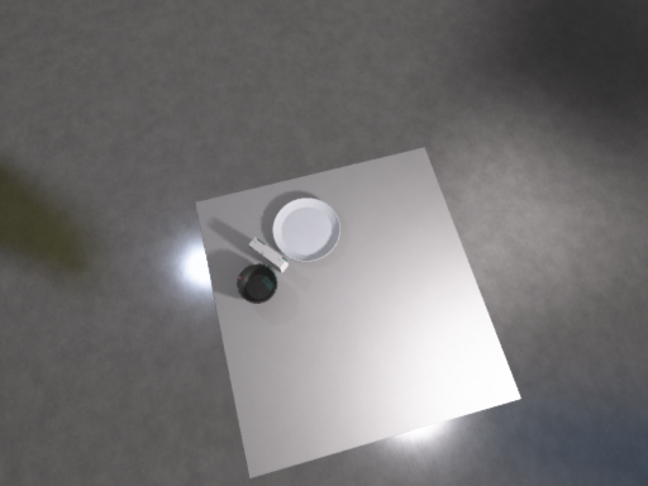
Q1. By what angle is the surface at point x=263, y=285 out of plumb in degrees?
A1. 89

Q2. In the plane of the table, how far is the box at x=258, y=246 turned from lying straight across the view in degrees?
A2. 37

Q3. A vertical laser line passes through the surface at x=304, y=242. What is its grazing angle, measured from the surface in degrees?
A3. 90

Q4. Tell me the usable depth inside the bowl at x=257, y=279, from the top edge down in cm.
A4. 4

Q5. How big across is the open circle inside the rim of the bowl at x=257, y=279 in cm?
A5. 9

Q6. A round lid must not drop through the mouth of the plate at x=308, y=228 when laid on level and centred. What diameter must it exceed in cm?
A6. 17

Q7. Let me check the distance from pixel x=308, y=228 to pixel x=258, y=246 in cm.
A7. 15

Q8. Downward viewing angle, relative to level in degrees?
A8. 72

